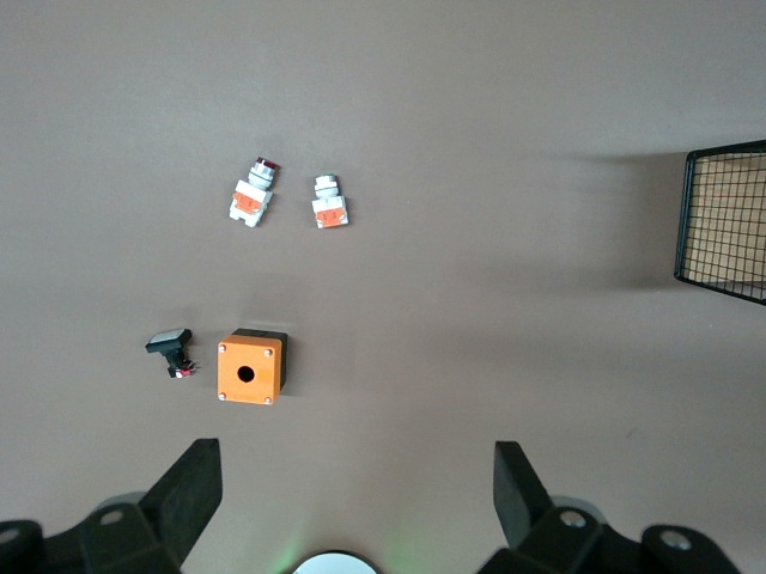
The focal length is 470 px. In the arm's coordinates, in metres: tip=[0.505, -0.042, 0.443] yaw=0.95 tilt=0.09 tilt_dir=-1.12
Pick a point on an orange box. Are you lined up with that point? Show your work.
Orange box: at (251, 355)
Going straight down, the gripper lands at: (393, 281)
Offset right in the image: about -0.176 m
Offset up in the image: about -0.082 m
Image right, in the arm's axes = (cos(yaw), sin(yaw)) = (cos(0.95), sin(0.95)) = (0.582, 0.813)
Image up, in the arm's axes = (-sin(yaw), cos(yaw)) = (-0.813, 0.582)
Move = offset right * image right + offset up * image up = -0.176 * (0.582, 0.813) + (-0.082) * (-0.813, 0.582) = (-0.036, -0.191) m
Goal = tip + move = (0.505, -0.042) + (-0.036, -0.191) = (0.469, -0.233) m
Distance to move = sqrt((-0.036)^2 + (-0.191)^2) = 0.194 m
Lined up (within 0.02 m)? 0.194 >= 0.02, so no
